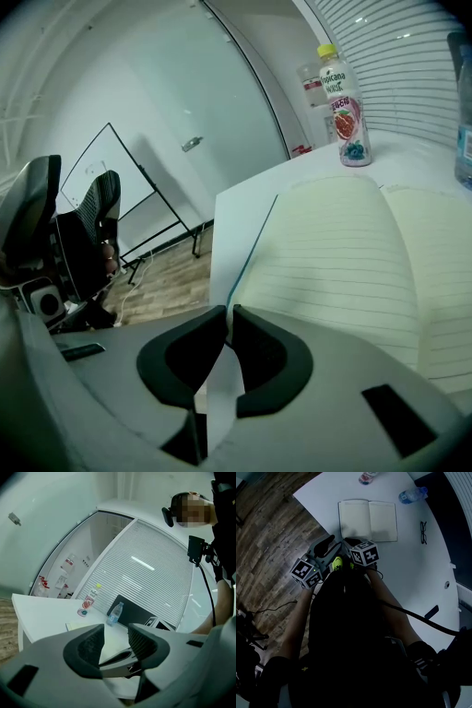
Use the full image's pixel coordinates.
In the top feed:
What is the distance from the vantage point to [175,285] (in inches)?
54.00

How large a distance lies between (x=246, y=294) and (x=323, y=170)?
0.27m

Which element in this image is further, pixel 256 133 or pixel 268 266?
pixel 256 133

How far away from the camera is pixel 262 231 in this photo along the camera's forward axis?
0.19 meters

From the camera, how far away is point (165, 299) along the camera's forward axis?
1.28 metres

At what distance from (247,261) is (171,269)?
1.69 metres

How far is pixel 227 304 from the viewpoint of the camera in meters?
0.13

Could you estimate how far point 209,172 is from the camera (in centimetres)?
131.5

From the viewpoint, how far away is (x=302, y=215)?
0.17 meters

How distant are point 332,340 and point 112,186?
20.2cm

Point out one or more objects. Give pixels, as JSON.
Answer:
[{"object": "office chair", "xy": [36, 231]}, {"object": "juice bottle", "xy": [346, 111]}]

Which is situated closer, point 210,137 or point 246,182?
point 246,182

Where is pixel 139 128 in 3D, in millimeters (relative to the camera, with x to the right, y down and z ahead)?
(-1046, -1181, 1100)

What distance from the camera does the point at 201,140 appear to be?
112.2 centimetres

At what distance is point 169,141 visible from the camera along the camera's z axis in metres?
1.25

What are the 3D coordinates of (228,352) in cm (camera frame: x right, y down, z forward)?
(-0.6, 11.0, 11.0)

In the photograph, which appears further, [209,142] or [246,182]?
[209,142]

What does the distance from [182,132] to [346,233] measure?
1.47 metres
